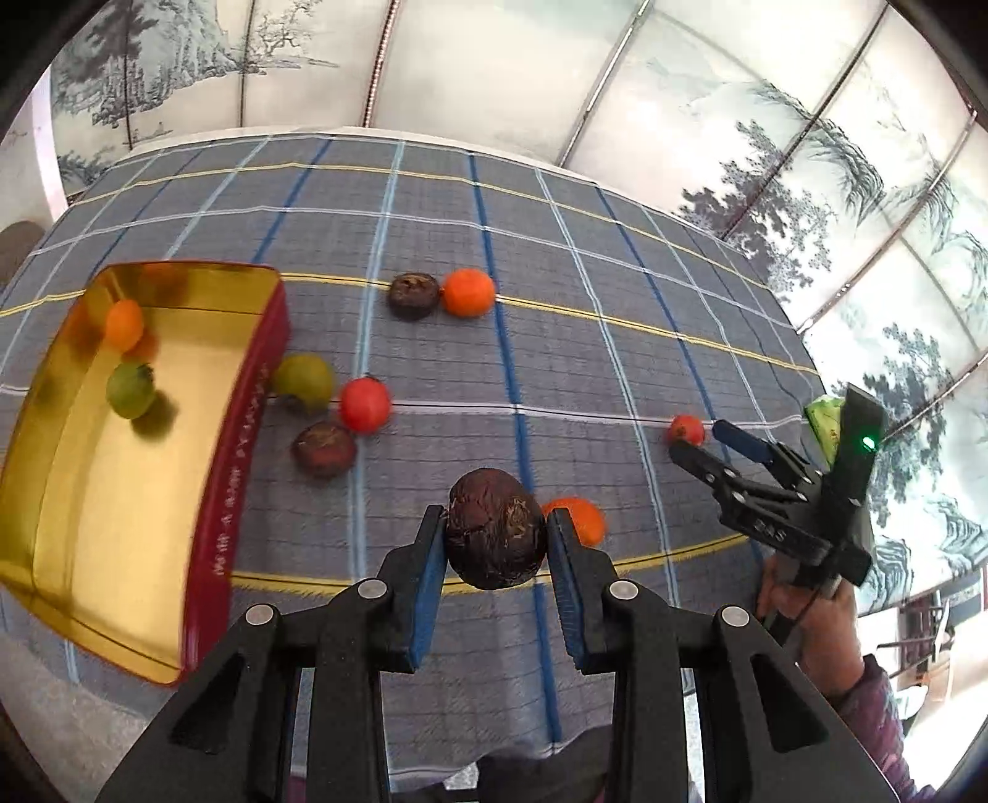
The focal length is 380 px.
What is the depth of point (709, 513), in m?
0.268
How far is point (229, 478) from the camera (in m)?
0.151
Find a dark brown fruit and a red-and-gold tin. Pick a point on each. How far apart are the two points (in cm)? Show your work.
Dark brown fruit: pixel (496, 536), depth ≈ 10.3 cm
Red-and-gold tin: pixel (235, 445), depth ≈ 15.8 cm
Gap in the image plane ≈ 13.2 cm
Depth gap = 15.8 − 10.3 = 5.5 cm
Straight-line distance = √(gap in the image plane² + depth gap²) = √(13.2² + 5.5²) = 14.3 cm
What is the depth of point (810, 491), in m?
0.199
